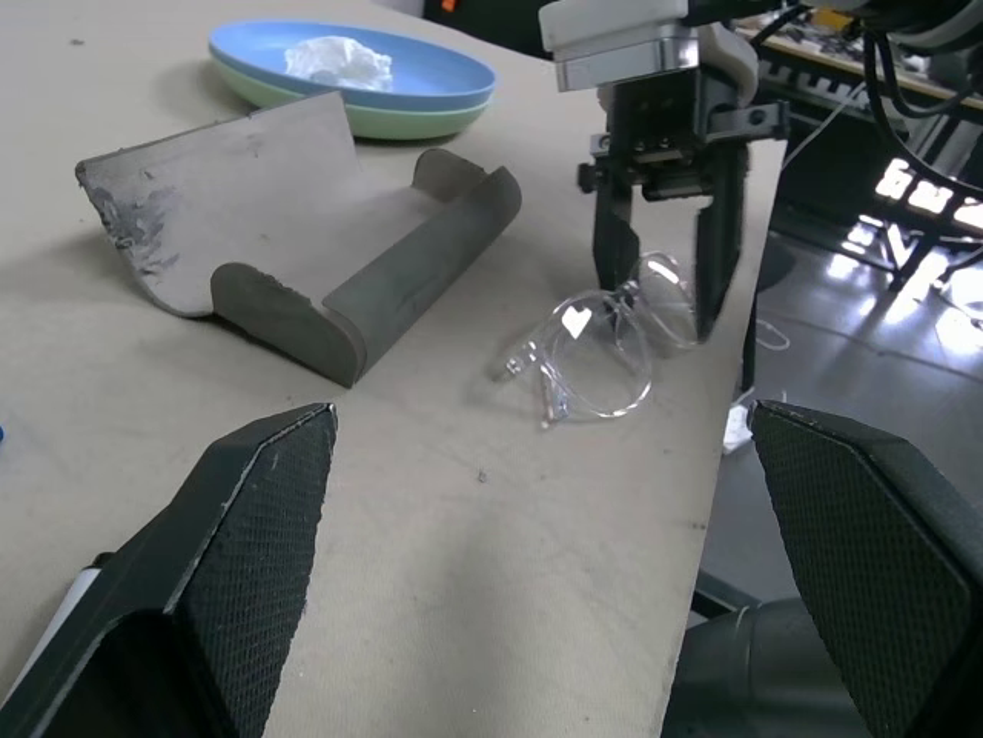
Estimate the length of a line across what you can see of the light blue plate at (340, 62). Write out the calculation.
Actual size ≈ 17.1 cm
Endpoints: (211, 37), (490, 92)
Size in pixels = √((490 - 211)² + (92 - 37)²) = 284 px
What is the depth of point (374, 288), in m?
0.196
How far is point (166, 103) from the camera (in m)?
0.346
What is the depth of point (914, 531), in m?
0.063
